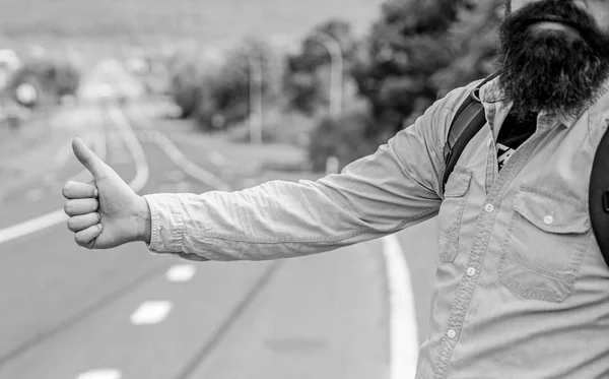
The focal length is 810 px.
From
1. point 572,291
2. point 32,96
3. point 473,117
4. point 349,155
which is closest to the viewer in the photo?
point 572,291

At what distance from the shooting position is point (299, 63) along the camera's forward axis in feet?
240

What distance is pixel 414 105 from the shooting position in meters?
33.6

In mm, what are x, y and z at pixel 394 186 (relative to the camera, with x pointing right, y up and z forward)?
(231, 8, 2092)

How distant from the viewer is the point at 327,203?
211cm

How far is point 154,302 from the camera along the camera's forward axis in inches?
315

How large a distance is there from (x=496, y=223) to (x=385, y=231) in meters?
0.50

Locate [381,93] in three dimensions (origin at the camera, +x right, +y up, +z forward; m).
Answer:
(3.17, 3.94, 33.59)

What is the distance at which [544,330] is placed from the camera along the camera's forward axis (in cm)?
163

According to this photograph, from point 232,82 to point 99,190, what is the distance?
6586 centimetres

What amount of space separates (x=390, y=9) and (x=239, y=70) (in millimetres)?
32799

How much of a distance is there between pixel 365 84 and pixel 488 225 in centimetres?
3380

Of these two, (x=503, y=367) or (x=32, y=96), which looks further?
(x=32, y=96)

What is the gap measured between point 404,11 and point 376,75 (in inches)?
115

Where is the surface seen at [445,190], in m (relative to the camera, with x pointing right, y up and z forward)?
(0.33, 0.00, 1.93)

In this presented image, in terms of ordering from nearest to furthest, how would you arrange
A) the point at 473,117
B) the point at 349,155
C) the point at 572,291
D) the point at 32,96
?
the point at 572,291, the point at 473,117, the point at 349,155, the point at 32,96

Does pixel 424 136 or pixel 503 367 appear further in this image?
pixel 424 136

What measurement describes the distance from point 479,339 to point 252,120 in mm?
61016

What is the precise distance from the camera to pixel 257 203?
212cm

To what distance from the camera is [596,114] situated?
1671mm

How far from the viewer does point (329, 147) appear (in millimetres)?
33688

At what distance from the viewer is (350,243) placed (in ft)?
7.09

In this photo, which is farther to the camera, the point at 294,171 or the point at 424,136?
the point at 294,171
